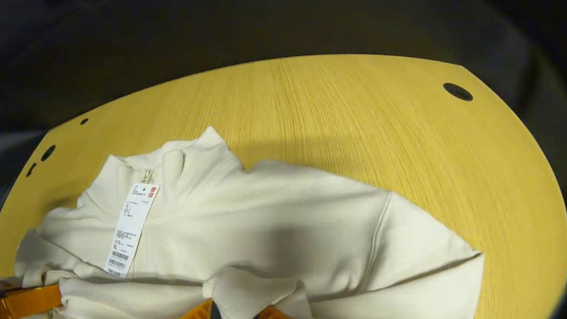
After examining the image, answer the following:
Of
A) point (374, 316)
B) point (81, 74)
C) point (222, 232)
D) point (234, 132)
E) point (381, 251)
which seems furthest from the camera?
point (81, 74)

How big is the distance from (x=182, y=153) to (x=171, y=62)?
0.850 feet

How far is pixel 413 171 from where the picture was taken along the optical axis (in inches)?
8.36

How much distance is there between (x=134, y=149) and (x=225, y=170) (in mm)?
175

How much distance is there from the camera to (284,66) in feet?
1.247

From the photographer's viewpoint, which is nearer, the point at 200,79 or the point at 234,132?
the point at 234,132

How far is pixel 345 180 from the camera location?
20.4 cm

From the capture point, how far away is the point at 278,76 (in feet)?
1.171

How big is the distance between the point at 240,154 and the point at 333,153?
0.097 m

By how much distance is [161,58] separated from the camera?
0.364 meters

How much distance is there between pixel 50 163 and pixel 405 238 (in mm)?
599

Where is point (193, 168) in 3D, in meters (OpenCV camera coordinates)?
(-0.092, 0.008, 0.233)

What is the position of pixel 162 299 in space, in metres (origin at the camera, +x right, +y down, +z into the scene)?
(-0.085, 0.114, 0.128)

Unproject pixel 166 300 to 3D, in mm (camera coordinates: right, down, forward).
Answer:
(-81, 115, 128)

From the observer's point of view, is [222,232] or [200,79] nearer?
[222,232]

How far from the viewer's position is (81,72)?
1.045 feet

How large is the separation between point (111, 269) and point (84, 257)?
5.0 cm

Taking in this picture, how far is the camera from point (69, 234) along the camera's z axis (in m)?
0.190

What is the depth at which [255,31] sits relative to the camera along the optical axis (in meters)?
0.342

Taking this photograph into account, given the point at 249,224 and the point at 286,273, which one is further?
the point at 249,224

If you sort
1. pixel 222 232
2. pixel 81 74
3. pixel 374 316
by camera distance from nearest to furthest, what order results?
pixel 374 316 < pixel 222 232 < pixel 81 74

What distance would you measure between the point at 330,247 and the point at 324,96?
0.223 meters

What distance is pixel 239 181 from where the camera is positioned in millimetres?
210
